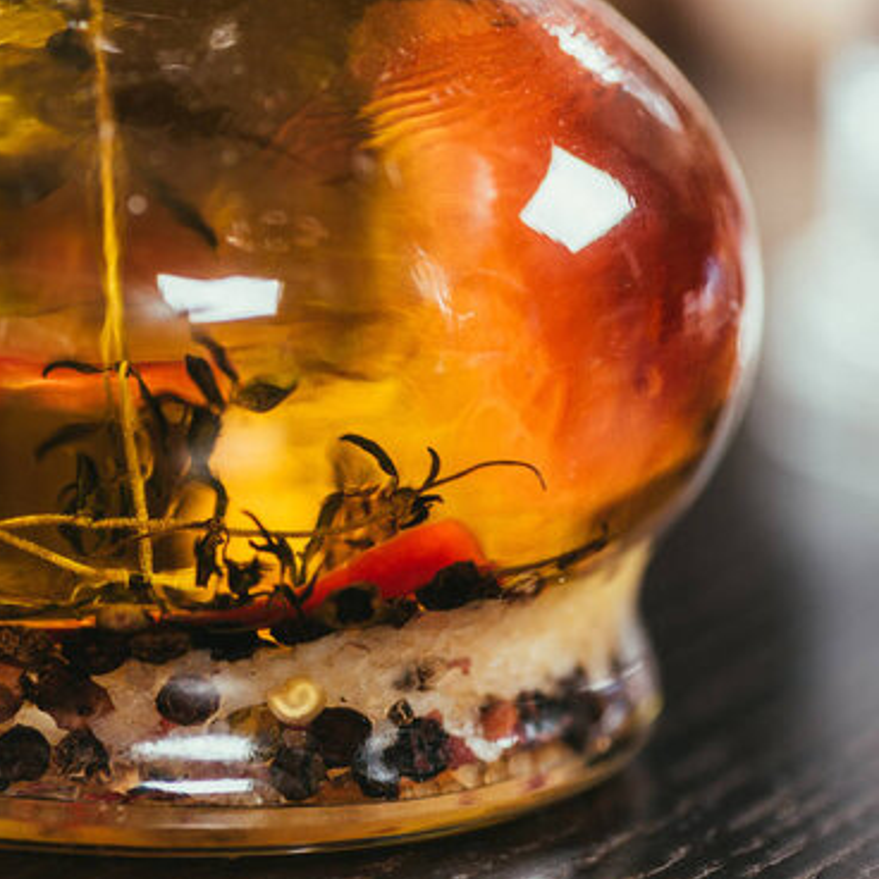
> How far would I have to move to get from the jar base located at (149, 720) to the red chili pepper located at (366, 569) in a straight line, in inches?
0.8
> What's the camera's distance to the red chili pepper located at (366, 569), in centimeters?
22.0
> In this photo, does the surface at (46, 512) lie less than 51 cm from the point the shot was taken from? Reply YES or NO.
YES
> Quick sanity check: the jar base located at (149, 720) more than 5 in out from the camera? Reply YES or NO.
YES
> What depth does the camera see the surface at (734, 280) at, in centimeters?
23.8
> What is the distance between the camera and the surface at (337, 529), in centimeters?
21.7
